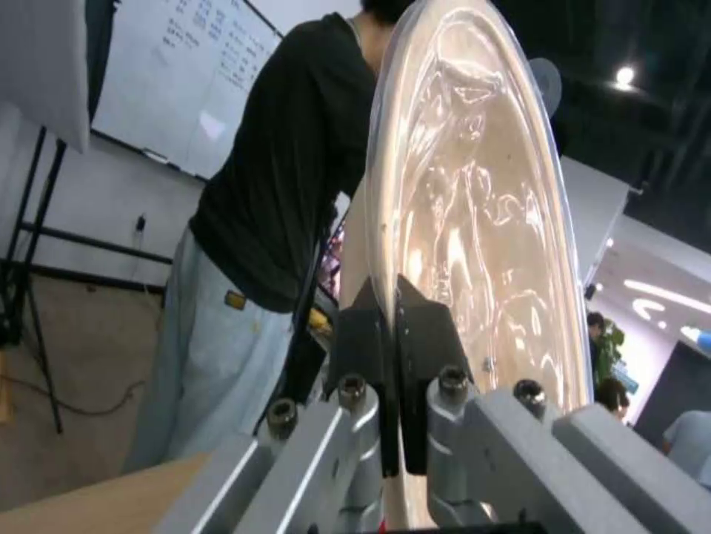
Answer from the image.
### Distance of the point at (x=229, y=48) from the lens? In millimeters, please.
2227 mm from the camera.

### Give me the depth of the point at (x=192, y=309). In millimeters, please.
902 mm, roughly.

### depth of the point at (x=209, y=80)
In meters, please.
I'd say 2.219 m.

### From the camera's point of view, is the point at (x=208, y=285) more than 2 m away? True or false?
False.

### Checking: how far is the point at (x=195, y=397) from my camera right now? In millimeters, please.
913 mm.

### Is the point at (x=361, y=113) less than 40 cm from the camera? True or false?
False.

